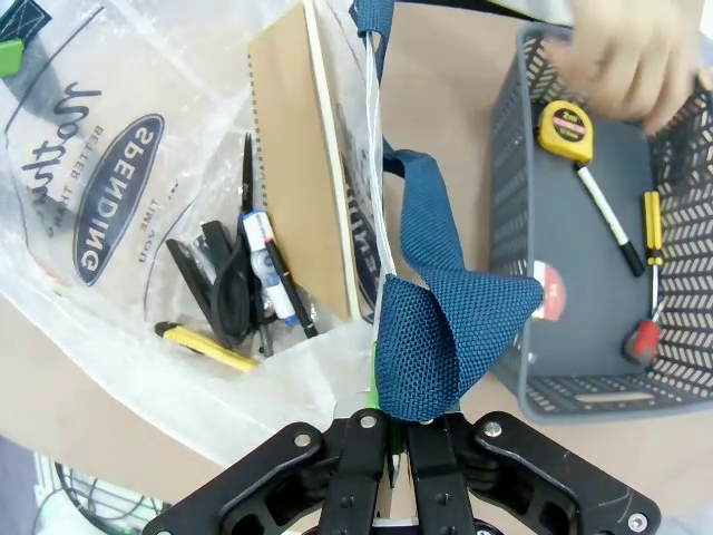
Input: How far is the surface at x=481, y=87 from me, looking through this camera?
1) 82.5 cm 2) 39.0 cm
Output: 2)
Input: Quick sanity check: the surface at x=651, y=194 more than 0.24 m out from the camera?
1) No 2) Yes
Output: 2)
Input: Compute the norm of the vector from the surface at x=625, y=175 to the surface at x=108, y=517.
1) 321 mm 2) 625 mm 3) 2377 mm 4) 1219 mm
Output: 4)
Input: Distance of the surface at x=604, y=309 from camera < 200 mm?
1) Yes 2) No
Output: 2)
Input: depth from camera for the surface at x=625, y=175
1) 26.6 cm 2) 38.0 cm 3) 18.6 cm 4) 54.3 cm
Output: 2)
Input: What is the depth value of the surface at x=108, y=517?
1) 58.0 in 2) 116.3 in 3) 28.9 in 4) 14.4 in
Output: 3)
